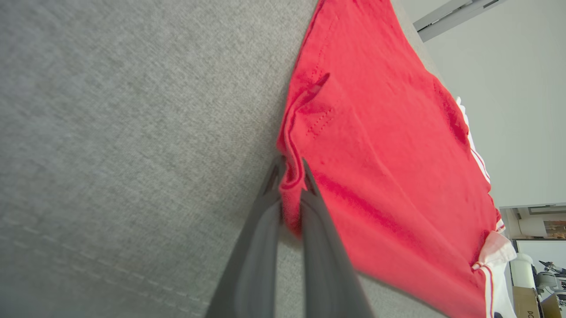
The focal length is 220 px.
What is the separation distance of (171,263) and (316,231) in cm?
6.4

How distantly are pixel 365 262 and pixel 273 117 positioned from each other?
107mm

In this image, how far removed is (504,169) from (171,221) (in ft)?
4.222

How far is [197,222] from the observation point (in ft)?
0.303

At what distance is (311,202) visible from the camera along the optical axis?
7.8 cm

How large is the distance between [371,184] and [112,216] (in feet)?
0.441

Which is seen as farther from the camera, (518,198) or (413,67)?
(518,198)

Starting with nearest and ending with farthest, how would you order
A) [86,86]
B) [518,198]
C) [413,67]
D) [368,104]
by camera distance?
[86,86] → [368,104] → [413,67] → [518,198]

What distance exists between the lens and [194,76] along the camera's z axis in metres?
0.094

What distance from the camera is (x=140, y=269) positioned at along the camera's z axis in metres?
0.083

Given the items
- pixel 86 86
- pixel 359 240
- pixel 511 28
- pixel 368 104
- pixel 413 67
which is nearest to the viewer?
pixel 86 86

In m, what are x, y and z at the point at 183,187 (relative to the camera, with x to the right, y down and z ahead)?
(-0.041, 0.015, 0.090)

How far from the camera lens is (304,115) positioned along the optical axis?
11.8 cm

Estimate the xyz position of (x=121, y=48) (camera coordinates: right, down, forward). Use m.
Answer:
(-0.062, -0.040, 0.080)

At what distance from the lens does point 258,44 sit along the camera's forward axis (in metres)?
0.113

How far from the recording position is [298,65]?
4.94 inches

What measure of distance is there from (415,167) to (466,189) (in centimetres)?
12.3

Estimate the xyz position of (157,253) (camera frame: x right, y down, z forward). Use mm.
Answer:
(-51, 41, 86)

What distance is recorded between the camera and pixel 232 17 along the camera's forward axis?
10.7cm

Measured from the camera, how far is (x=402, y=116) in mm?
186

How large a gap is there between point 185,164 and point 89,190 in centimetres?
3.3

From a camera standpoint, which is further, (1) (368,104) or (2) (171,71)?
(1) (368,104)

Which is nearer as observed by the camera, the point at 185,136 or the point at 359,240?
the point at 185,136
